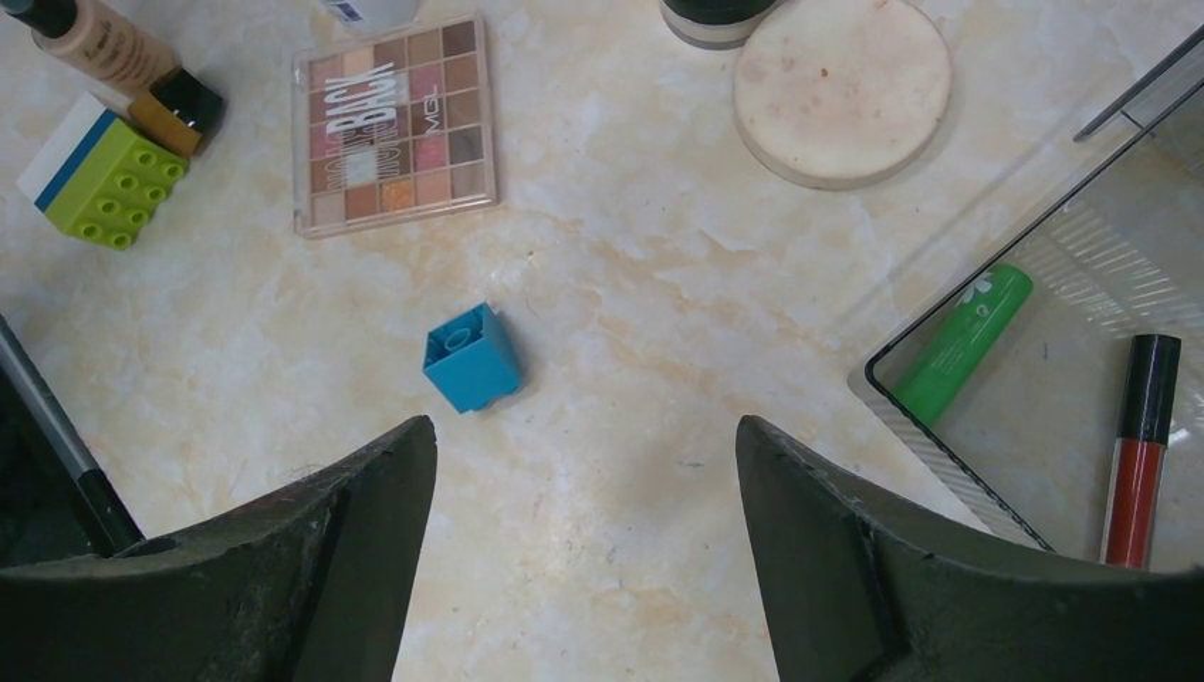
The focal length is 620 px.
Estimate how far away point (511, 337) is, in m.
0.28
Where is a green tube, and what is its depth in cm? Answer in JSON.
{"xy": [993, 299], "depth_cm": 22.4}
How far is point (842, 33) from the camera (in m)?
0.26
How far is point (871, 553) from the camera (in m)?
0.08
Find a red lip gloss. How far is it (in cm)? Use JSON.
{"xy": [1143, 434], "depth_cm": 21.3}
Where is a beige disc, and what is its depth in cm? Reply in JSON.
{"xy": [846, 67], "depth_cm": 25.7}
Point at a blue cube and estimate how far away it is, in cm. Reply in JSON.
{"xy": [470, 365], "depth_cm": 25.9}
